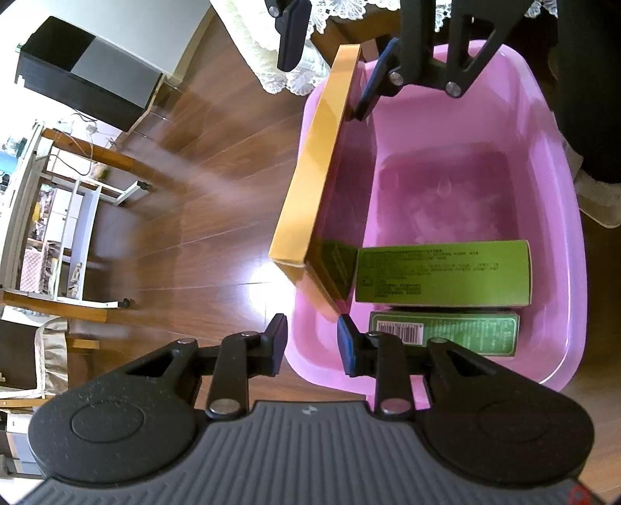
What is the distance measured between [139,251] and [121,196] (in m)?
0.453

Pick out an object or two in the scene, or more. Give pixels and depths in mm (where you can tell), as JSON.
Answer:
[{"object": "pink plastic tub", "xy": [543, 163]}, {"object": "barcode label", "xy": [399, 332]}, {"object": "dark wooden floor", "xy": [193, 194], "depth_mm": 906}, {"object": "bright green rectangular carton", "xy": [443, 272], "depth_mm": 176}]

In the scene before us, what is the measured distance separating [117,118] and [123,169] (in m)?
0.343

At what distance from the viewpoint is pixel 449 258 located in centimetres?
17.5

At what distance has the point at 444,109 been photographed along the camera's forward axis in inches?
8.22

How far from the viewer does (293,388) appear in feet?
1.786

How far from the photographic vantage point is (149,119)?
148.4 cm

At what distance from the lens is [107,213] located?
61.43 inches

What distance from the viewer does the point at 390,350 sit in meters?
0.088

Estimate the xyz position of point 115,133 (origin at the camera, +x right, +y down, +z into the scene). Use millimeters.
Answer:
(-1477, -895, 1652)

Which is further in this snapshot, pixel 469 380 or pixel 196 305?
pixel 196 305

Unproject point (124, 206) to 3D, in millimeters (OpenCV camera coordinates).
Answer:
(-1041, -261, 1339)

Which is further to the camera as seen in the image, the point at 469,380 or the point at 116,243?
the point at 116,243

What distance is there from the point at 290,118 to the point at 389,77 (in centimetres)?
67.5

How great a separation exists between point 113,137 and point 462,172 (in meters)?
2.365

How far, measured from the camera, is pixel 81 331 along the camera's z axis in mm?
1522

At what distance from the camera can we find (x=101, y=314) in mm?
1189

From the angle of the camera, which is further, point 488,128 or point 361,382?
point 488,128
